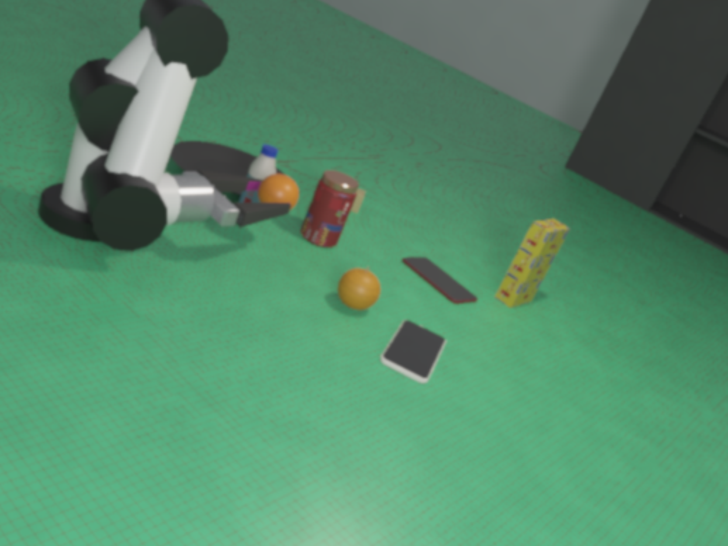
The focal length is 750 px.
> Depth to the jar at pixel (x=330, y=208), please. Answer in m. Number only.
1.37
> Taking depth into account, what's the distance between the phone at pixel (x=413, y=351) and the jar at pixel (x=330, y=208)? Answer in m. Number only.
0.34
> For my depth test, please say which of the box at pixel (x=531, y=262) and the phone at pixel (x=413, y=351) is the farther object.
box
